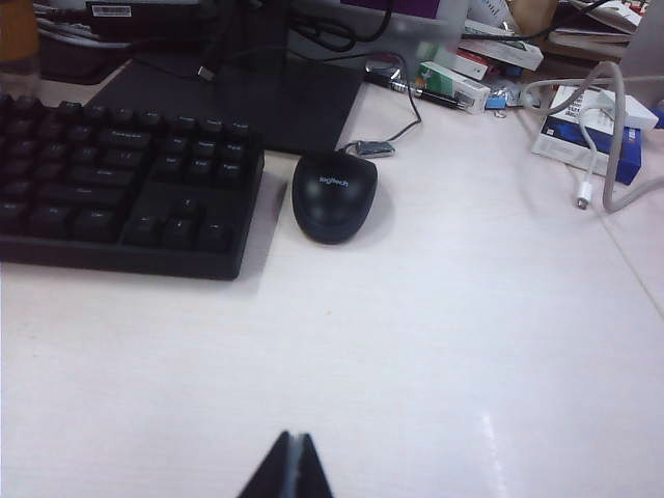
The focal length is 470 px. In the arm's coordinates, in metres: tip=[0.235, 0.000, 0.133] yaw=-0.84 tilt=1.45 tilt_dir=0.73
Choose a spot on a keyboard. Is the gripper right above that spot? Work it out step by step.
Keyboard: pixel (109, 189)
Spot straight below the gripper: below the picture
Error right in the picture ≈ -0.128 m
Error up in the picture ≈ 0.197 m
Picture right, in the arm's axes = (cos(yaw), sin(yaw)) = (cos(-0.84), sin(-0.84)) = (0.667, -0.745)
Picture up, in the arm's axes = (-sin(yaw), cos(yaw)) = (0.745, 0.667)
Move = error right × picture right + error up × picture up = -0.128 × (0.667, -0.745) + 0.197 × (0.745, 0.667) = (0.061, 0.227) m
New position = tip + move = (0.235, 0.000) + (0.061, 0.227) = (0.296, 0.227) m
Distance to move = √(0.061² + 0.227²) = 0.235 m
Lined up (within 0.02 m)? 0.235 ≥ 0.02, so no
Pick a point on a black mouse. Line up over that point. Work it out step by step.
Black mouse: pixel (333, 182)
Spot straight below the gripper: below the picture
Error right in the picture ≈ 0.007 m
Error up in the picture ≈ 0.237 m
Picture right, in the arm's axes = (cos(yaw), sin(yaw)) = (cos(-0.84), sin(-0.84)) = (0.667, -0.745)
Picture up, in the arm's axes = (-sin(yaw), cos(yaw)) = (0.745, 0.667)
Move = error right × picture right + error up × picture up = 0.007 × (0.667, -0.745) + 0.237 × (0.745, 0.667) = (0.181, 0.153) m
New position = tip + move = (0.235, 0.000) + (0.181, 0.153) = (0.416, 0.153) m
Distance to move = √(0.181² + 0.153²) = 0.237 m
Lined up already (within 0.02 m)? 0.237 ≥ 0.02, so no
